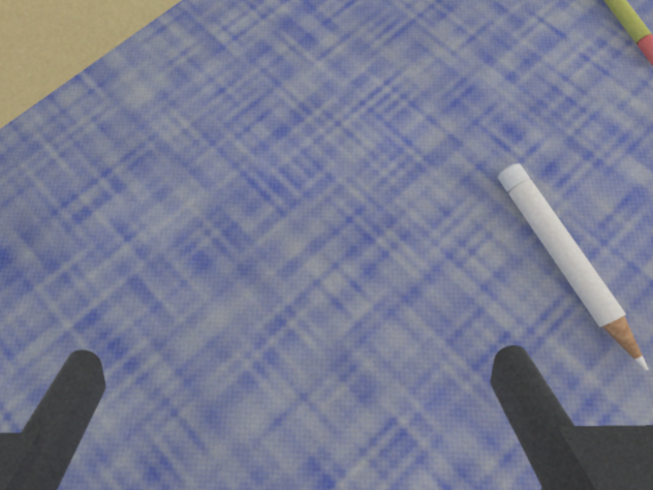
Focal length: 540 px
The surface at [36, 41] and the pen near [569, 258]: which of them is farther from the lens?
The surface at [36, 41]
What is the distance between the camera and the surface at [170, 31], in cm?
27.4 centimeters
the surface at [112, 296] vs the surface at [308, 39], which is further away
The surface at [308, 39]
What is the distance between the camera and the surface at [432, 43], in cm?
27.3 centimeters
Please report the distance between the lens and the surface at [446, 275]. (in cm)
23.3 centimeters
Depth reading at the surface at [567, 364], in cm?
22.1 centimeters
